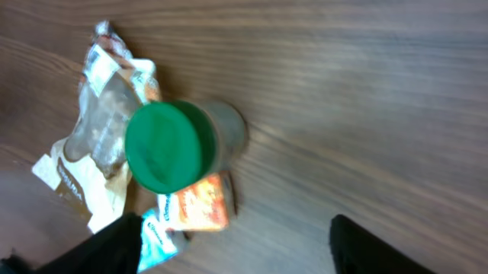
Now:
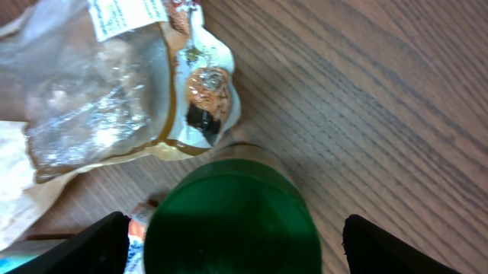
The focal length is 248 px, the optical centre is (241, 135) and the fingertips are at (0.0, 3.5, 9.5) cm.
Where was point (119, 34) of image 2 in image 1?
[103, 88]
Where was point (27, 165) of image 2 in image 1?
[99, 172]
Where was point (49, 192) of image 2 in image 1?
[120, 185]
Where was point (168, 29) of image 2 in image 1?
[122, 71]
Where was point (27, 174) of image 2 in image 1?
[102, 177]
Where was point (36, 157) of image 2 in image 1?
[100, 166]
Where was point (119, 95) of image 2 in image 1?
[118, 117]
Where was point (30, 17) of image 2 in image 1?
[81, 108]
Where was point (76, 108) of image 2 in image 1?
[103, 134]
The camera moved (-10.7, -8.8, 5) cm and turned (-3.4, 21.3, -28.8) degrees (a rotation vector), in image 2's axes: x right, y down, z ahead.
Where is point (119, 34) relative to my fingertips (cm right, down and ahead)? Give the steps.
In image 1: (103, 88)
Lens distortion: small
With the camera's turn undone = (103, 88) rotated by (3.4, -21.3, 28.8) degrees = (7, -56)
Shift in x = 7 - 119 = -112 px
Pixels from centre = 7 - 241 = -234 px
Depth = (focal length * move right - pixels from centre * move ahead) / shift = (248 * (-10.7) - (-234) * 5) / (-112) = (-2653.6 - (-1170)) / (-112) = -1483.6 / (-112) = 13.2 cm
Right of the camera = (x - centre x) * depth / focal length = (119 - 241) * 13.2 / 248 = -6.5 cm
Down from the camera = (y - centre y) * depth / focal length = (34 - 135) * 13.2 / 248 = -5.4 cm
From the fingertips = (right, down, depth) - fingertips = (-6.5, -5.4, 13.2) - (0.0, 3.5, 9.5) = (-6.5, -8.9, 3.7) cm
If I closed now, would that point be between the fingertips? no
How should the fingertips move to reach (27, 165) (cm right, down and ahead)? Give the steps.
In image 1: (99, 172)
Lens distortion: small
With the camera's turn undone = (99, 172) rotated by (3.4, -21.3, 28.8) degrees = (-59, 39)
Shift in y = 39 - 165 = -126 px
Pixels from centre = 39 - 135 = -96 px
Depth = (focal length * move down - pixels from centre * move ahead) / shift = (248 * (-8.8) - (-96) * 5) / (-126) = (-2182.4 - (-480)) / (-126) = -1702.4 / (-126) = 13.5 cm
Right of the camera: about -11.8 cm
Down from the camera: about 1.6 cm
From the fingertips = (right, down, depth) - fingertips = (-11.8, 1.6, 13.5) - (0.0, 3.5, 9.5) = (-11.8, -1.9, 4.0) cm
If I closed now, would that point be between the fingertips? no
